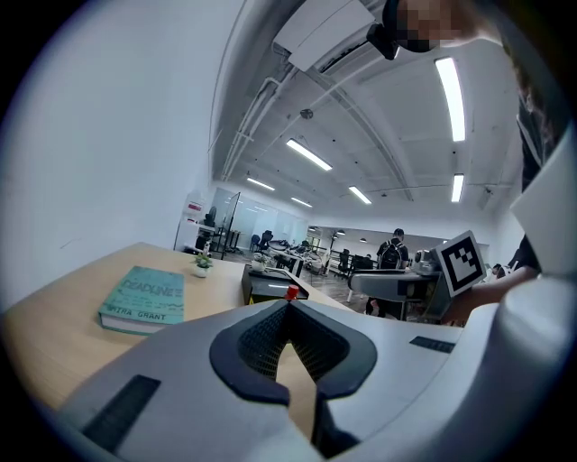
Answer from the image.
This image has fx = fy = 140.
From the camera, how far is the red cap at (291, 293)? A rough figure will do. Don't use digits.
Answer:
Thirty-eight centimetres.
Can you tell how far the box at (266, 287) is from the camera? A rough figure will do. Don't use digits.
Answer:
Forty-six centimetres.
Is point (235, 108) nearer to the camera than point (383, 199), or the other way round?
Answer:
Point (235, 108).
